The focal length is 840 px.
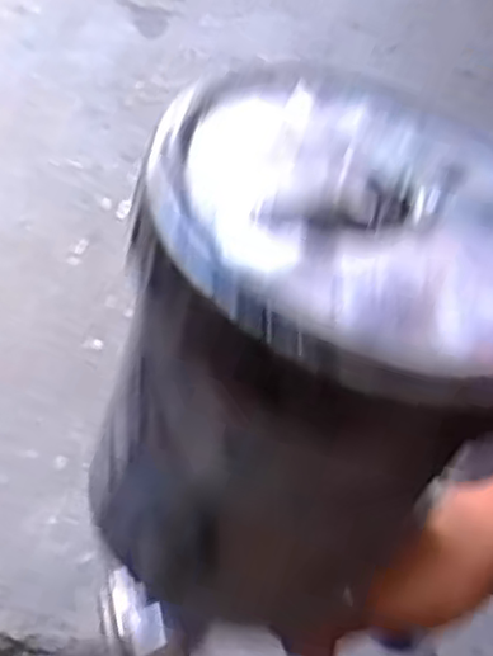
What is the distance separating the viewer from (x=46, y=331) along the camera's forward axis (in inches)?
34.84

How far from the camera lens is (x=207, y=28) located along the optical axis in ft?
3.354

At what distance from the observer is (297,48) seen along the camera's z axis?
3.351 feet

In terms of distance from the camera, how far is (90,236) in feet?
3.039

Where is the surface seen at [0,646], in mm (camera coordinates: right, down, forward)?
(-226, 294, 801)

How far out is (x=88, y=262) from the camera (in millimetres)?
910

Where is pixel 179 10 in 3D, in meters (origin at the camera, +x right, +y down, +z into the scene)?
(-0.082, -0.394, 1.037)

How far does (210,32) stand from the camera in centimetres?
102.0

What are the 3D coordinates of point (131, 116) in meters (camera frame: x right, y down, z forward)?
(-0.133, -0.248, 0.983)

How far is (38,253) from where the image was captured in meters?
0.927

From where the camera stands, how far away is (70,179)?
96.2cm

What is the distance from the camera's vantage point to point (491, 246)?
17.0 cm

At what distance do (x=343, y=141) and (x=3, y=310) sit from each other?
764 millimetres

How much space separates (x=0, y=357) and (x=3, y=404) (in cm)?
4.9
